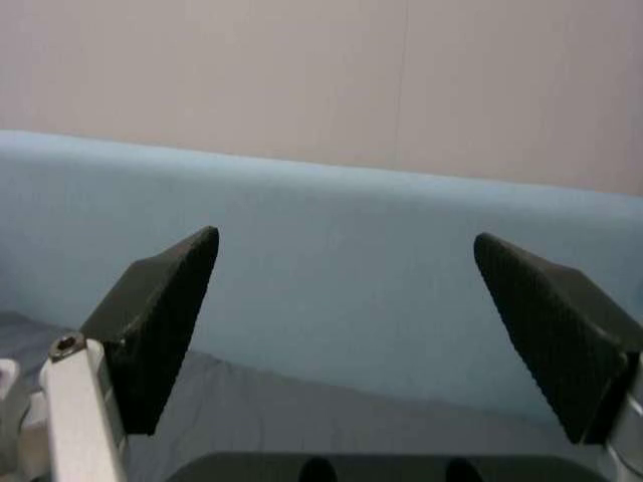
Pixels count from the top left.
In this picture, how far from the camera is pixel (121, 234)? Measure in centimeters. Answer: Around 45.7 centimeters.
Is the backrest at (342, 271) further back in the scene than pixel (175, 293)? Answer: Yes.
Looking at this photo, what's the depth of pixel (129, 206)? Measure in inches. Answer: 17.8 inches or so.
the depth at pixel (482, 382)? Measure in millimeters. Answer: Looks like 417 millimeters.
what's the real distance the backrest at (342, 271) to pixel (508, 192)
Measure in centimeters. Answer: My estimate is 21.6 centimeters.
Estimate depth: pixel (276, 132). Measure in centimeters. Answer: Pixel (276, 132) sits about 50.3 centimeters away.
